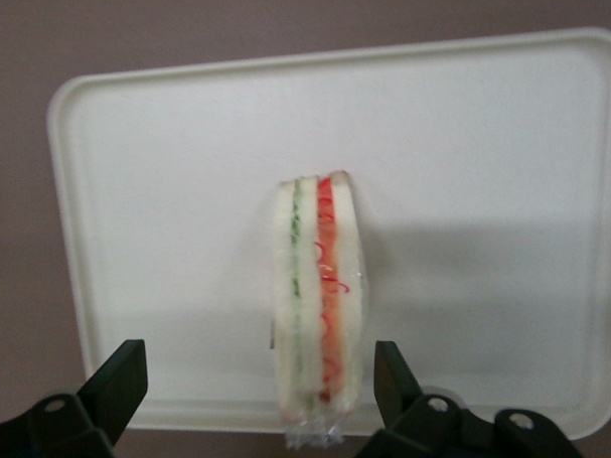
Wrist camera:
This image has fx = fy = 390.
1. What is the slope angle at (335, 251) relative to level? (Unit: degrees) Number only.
45
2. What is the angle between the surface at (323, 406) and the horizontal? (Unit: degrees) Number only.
9
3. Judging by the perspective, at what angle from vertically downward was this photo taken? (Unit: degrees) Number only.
11
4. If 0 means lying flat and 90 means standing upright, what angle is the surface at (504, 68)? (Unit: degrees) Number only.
0
